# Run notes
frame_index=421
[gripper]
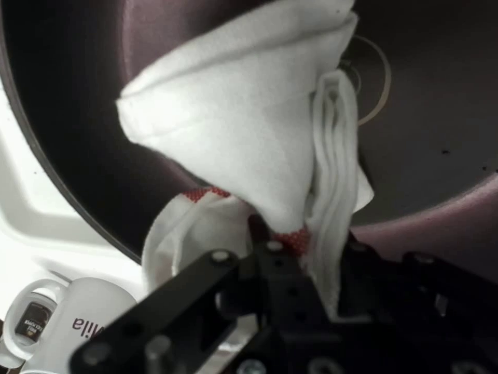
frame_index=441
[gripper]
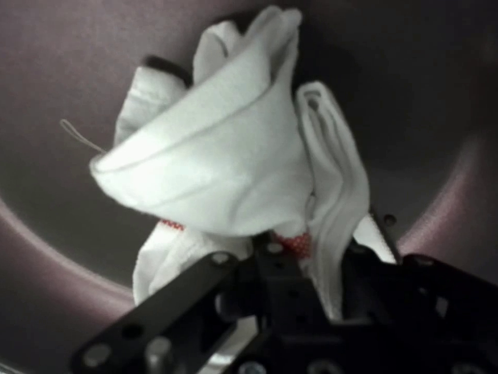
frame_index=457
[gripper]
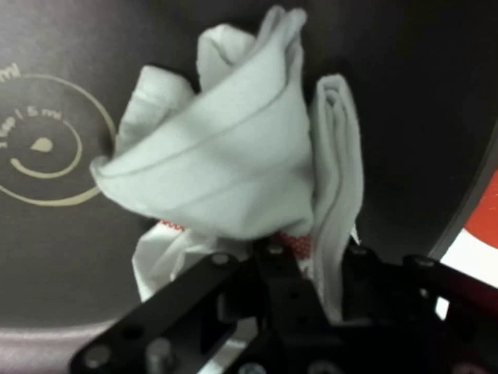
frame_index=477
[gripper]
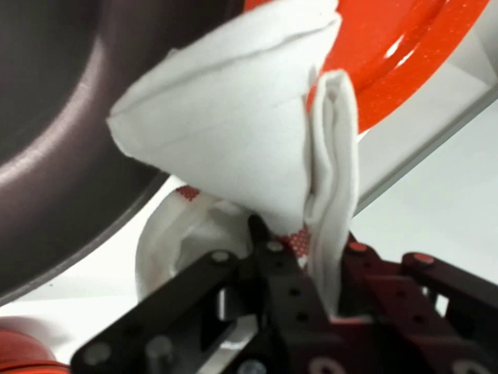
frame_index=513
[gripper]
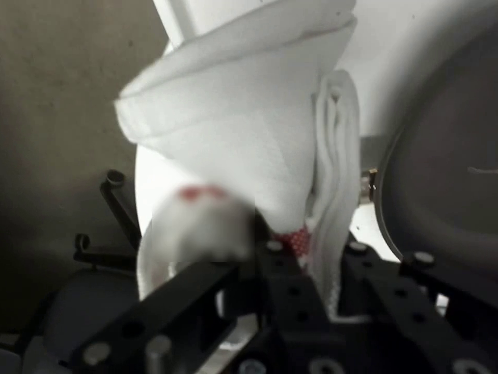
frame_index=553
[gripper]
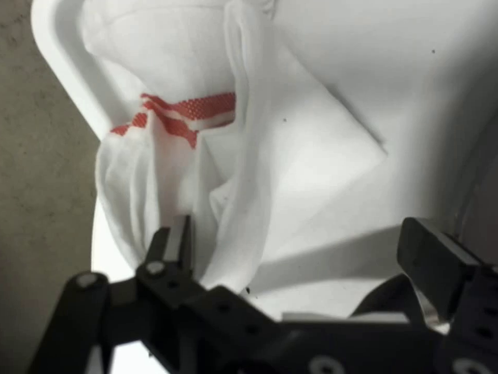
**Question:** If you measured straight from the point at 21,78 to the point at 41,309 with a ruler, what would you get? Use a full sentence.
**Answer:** The distance of the point at 21,78 from the point at 41,309 is about 34.3 inches.

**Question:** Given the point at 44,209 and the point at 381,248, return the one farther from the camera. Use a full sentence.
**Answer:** Looking at the point at 44,209 and the point at 381,248, the one further back is the point at 44,209.

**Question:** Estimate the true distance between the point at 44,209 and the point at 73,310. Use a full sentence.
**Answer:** distance from the point at 44,209 to the point at 73,310 is roughly 52.1 inches

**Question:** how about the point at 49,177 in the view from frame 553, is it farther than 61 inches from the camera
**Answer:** no

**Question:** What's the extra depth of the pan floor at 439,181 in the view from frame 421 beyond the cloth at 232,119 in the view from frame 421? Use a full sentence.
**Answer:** The extra depth of the pan floor at 439,181 in the view from frame 421 over the cloth at 232,119 in the view from frame 421 is 3.9 inches.

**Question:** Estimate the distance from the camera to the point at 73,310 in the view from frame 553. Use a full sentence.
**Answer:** The distance from the camera to the point at 73,310 in the view from frame 553 is 3.6 inches.

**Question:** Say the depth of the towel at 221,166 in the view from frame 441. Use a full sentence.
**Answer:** The towel at 221,166 in the view from frame 441 lies at roughly 5.2 inches from the camera.

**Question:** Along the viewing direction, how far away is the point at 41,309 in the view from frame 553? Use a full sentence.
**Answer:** The distance from the camera to the point at 41,309 in the view from frame 553 is 55.8 inches.

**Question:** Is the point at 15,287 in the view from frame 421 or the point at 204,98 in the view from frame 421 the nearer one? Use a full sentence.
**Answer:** Between the point at 15,287 in the view from frame 421 and the point at 204,98 in the view from frame 421, the one closer to the camera is the point at 204,98 in the view from frame 421.

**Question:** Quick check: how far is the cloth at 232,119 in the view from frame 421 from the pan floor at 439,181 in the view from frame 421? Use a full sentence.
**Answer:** Measured in 3D, the distance from the cloth at 232,119 in the view from frame 421 to the pan floor at 439,181 in the view from frame 421 is 6.2 inches.

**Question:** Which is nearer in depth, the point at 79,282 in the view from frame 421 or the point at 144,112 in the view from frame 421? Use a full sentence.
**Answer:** From the camera's viewpoint, the closer of the point at 79,282 in the view from frame 421 and the point at 144,112 in the view from frame 421 is the point at 144,112 in the view from frame 421.

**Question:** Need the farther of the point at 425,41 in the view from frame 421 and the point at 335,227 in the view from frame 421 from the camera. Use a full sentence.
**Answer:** Of the point at 425,41 in the view from frame 421 and the point at 335,227 in the view from frame 421, the one farther from the camera is the point at 425,41 in the view from frame 421.

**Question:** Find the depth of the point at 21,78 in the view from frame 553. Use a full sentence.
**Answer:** The point at 21,78 in the view from frame 553 lies at roughly 42.4 inches from the camera.

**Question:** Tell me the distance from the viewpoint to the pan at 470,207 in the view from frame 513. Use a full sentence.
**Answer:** Relative to the camera, the pan at 470,207 in the view from frame 513 sits at a depth of 16.5 inches.

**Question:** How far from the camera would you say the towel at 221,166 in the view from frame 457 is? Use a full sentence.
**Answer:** In camera coordinates, the towel at 221,166 in the view from frame 457 has a depth of 5.4 inches.

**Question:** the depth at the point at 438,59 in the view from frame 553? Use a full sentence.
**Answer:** The point at 438,59 in the view from frame 553 has a depth from the camera of 8.8 inches.

